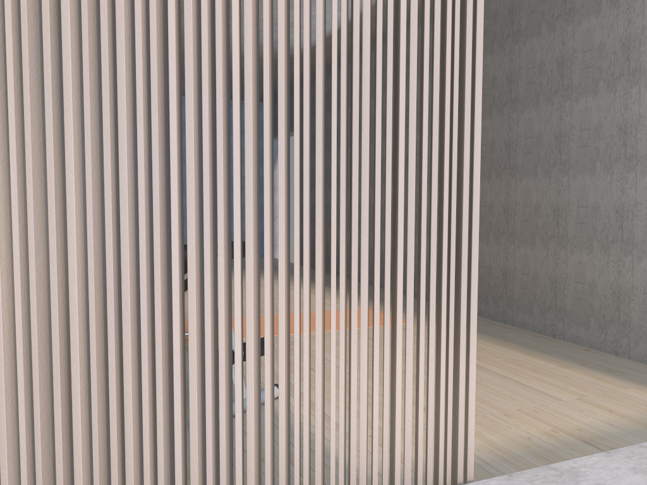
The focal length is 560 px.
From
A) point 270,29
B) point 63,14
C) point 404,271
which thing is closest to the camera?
point 63,14

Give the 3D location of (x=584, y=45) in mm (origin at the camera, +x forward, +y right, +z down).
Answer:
(3617, 1683, -1275)

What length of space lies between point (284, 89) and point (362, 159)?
8.8 inches

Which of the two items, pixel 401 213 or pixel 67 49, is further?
pixel 401 213

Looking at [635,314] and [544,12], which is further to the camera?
[544,12]

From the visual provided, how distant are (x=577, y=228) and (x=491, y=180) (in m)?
0.92

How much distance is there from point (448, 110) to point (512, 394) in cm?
191

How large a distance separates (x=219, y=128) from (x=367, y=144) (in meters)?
0.32

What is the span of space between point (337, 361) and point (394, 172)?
2206 mm

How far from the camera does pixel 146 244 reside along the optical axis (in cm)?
104

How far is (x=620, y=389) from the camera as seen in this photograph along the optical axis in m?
2.82

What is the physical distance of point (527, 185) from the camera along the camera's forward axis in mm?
4107

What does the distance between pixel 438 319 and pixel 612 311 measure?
2.62 metres

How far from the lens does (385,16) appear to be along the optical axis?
5496 mm

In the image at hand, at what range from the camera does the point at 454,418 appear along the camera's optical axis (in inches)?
54.5

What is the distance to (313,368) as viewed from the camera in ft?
10.4

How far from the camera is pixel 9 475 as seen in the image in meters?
0.97

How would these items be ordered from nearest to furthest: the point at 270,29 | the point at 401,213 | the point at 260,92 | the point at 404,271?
the point at 270,29, the point at 401,213, the point at 404,271, the point at 260,92

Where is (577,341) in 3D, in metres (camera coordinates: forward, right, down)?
(3.72, 1.69, 0.66)

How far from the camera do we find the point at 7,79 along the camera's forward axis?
3.07ft

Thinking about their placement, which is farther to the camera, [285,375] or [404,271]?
[404,271]

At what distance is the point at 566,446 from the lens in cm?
216

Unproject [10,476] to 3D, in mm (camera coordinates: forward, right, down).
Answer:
(978, -547, 409)
